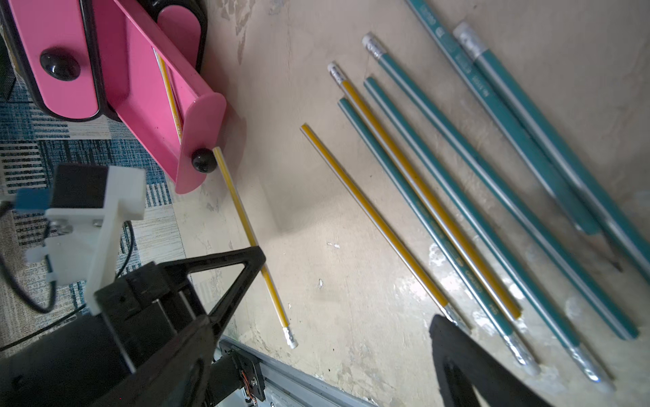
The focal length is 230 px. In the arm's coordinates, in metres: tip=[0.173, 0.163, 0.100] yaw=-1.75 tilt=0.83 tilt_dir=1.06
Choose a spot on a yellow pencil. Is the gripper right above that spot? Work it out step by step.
Yellow pencil: pixel (493, 284)
Where the gripper would land: (415, 261)
Offset right in the image ≈ 0.042 m
Offset up in the image ≈ 0.002 m
Image right, in the arm's axes = (cos(yaw), sin(yaw)) = (cos(-1.75), sin(-1.75)) = (-0.178, -0.984)
Image up, in the arm's axes = (-sin(yaw), cos(yaw)) = (0.984, -0.178)
Move = offset right * image right + offset up * image up = 0.042 * (-0.178, -0.984) + 0.002 * (0.984, -0.178) = (-0.006, -0.042) m
Goal = tip + move = (0.173, 0.163) + (-0.006, -0.042) = (0.167, 0.121) m
Length of the move = sqrt((-0.006)^2 + (-0.042)^2) = 0.042 m
Lined up (within 0.02 m)? 0.042 >= 0.02, so no
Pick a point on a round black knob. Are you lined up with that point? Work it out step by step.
Round black knob: pixel (204, 161)
Where the gripper would land: (415, 261)
Offset right in the image ≈ -0.259 m
Offset up in the image ≈ 0.052 m
Image right, in the arm's axes = (cos(yaw), sin(yaw)) = (cos(-1.75), sin(-1.75)) = (-0.178, -0.984)
Image up, in the arm's axes = (-sin(yaw), cos(yaw)) = (0.984, -0.178)
Move = offset right * image right + offset up * image up = -0.259 * (-0.178, -0.984) + 0.052 * (0.984, -0.178) = (0.097, 0.246) m
Goal = tip + move = (0.173, 0.163) + (0.097, 0.246) = (0.270, 0.409) m
Length of the move = sqrt(0.097^2 + 0.246^2) = 0.264 m
Lined up (within 0.02 m)? 0.264 >= 0.02, so no
